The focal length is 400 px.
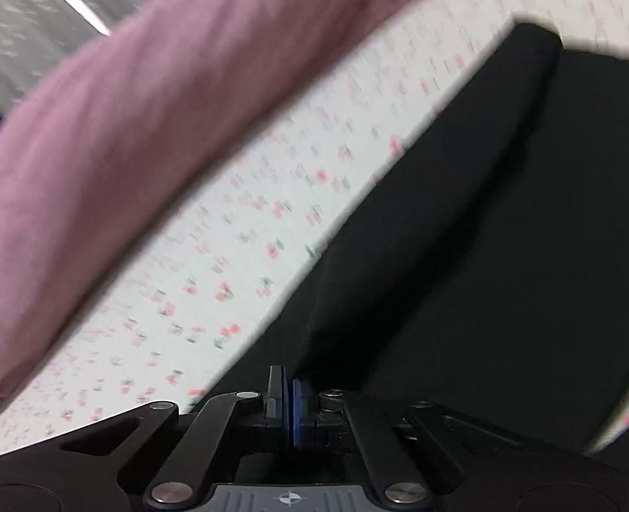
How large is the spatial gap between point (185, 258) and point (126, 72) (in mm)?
246

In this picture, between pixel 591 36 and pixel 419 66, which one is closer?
pixel 591 36

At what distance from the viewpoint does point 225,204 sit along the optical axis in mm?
301

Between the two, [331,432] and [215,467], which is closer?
[215,467]

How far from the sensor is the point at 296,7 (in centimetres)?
40.6

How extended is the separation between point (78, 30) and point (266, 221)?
6.992ft

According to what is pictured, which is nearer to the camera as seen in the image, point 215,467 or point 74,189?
point 215,467

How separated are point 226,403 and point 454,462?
5.4 cm

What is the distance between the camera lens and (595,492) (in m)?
0.05

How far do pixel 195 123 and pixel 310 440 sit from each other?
394 millimetres

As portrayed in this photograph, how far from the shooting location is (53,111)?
0.38 m

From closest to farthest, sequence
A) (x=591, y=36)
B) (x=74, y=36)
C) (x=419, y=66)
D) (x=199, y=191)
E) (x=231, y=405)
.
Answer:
1. (x=231, y=405)
2. (x=591, y=36)
3. (x=419, y=66)
4. (x=199, y=191)
5. (x=74, y=36)

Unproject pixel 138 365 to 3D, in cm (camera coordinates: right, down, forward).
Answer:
(-11.1, 6.8, 23.2)

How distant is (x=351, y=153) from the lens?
0.24 metres

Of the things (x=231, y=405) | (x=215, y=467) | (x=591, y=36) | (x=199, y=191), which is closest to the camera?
(x=215, y=467)

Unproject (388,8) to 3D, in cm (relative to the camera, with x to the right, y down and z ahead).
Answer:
(9.1, -29.6, 41.5)

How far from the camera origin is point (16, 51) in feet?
5.01

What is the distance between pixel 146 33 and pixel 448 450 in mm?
476

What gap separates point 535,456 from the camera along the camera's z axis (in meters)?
0.06

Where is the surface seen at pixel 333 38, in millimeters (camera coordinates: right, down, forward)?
(26, -259, 435)

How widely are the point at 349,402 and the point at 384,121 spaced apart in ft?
0.64

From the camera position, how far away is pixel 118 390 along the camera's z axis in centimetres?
22.9

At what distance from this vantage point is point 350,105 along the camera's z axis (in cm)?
28.7
